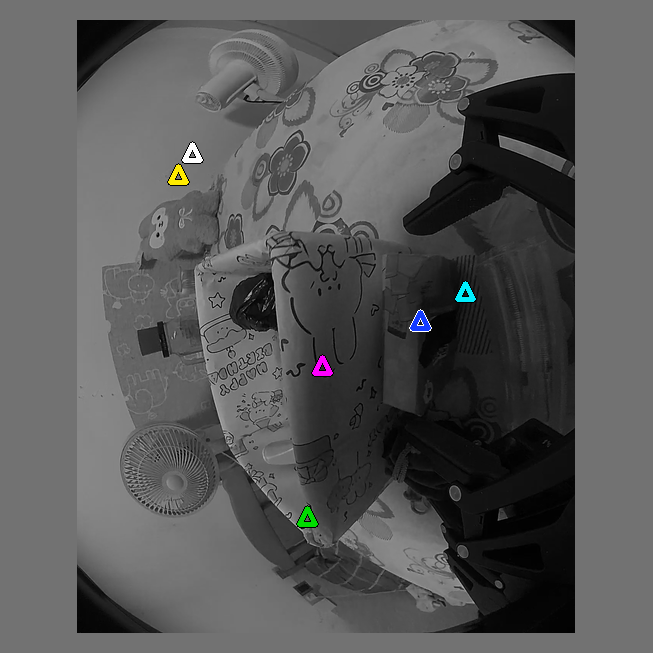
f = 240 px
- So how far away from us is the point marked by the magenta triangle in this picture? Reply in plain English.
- 9.0 cm, roughly.
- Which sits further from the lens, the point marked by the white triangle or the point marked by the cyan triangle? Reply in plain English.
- My answer is the point marked by the white triangle.
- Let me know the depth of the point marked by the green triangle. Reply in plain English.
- Its depth is about 13.7 cm.
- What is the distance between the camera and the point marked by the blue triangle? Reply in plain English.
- Somewhere near 9.1 cm.
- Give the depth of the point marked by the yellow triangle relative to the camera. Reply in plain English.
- Somewhere near 40.7 cm.
